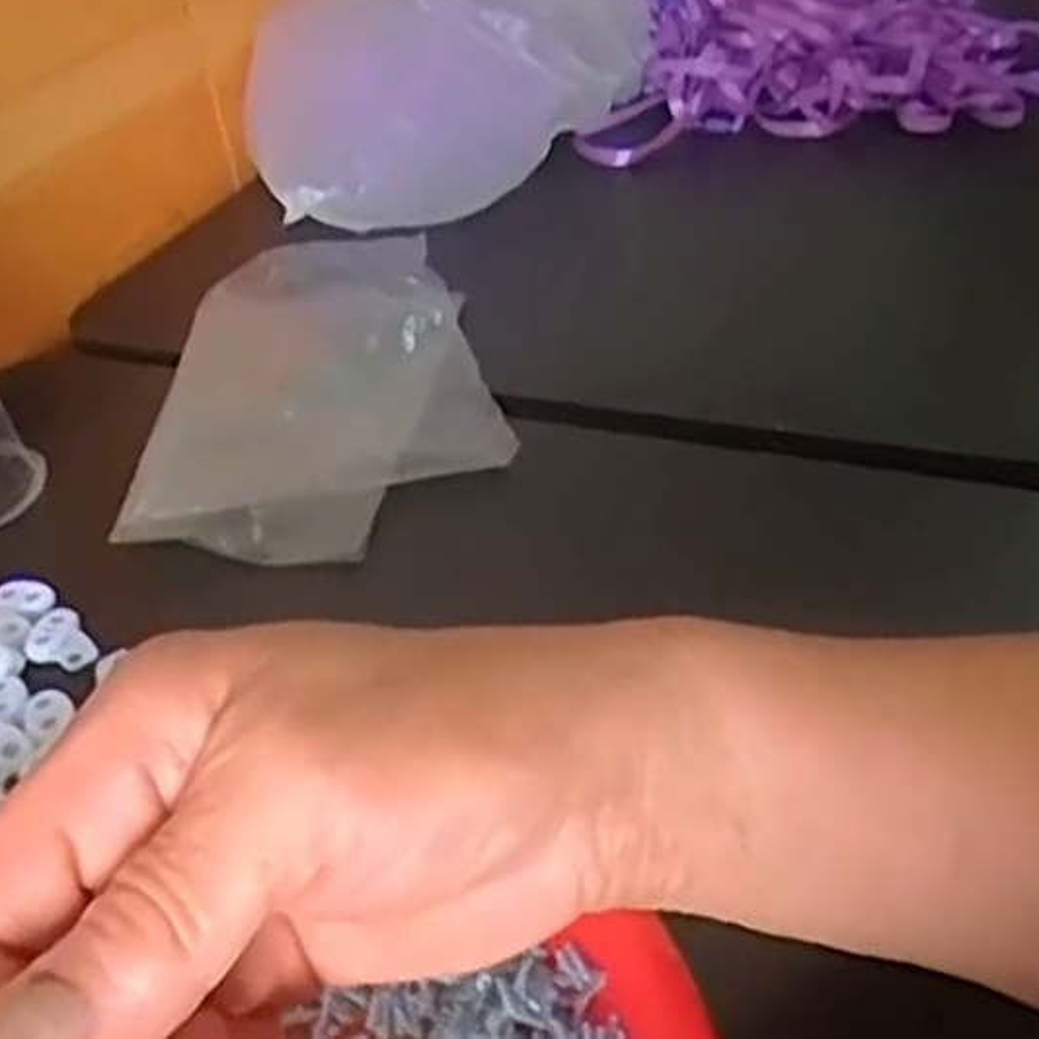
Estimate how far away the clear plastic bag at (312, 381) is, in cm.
55.9
